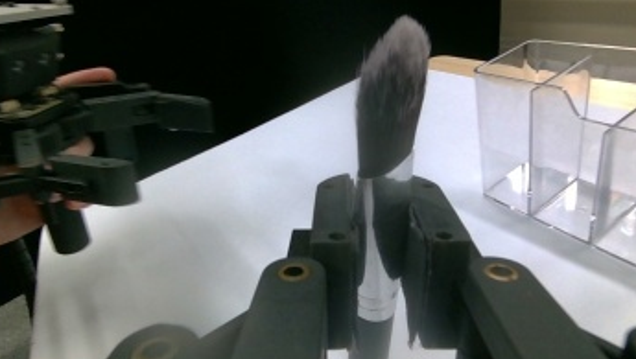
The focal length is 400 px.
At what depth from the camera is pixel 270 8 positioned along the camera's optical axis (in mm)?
834

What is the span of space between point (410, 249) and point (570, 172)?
0.613 ft

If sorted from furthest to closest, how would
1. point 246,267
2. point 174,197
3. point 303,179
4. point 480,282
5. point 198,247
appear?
point 174,197
point 303,179
point 198,247
point 246,267
point 480,282

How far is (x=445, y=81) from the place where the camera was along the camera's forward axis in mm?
489

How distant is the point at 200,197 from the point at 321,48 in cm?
62.1

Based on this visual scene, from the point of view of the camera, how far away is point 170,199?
42.8 cm

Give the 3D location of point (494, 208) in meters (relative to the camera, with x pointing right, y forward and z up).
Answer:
(0.129, 0.283, -0.021)

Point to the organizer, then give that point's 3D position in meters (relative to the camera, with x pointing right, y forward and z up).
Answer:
(614, 164), at (0.150, 0.194, 0.008)

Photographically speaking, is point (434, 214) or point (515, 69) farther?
point (515, 69)

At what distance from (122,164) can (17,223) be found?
0.145m

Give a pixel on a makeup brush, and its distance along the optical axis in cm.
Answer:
(391,92), 7.0 cm

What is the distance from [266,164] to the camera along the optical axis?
0.435m

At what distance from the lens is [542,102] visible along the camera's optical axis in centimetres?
21.3

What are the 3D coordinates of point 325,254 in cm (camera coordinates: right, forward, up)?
(0.1, 7.3, -1.4)

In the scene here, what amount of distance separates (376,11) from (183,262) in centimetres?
84.6

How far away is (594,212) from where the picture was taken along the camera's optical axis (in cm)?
21.8

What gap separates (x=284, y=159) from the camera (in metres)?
0.435

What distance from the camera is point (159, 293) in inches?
12.16

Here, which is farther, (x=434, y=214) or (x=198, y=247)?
(x=198, y=247)
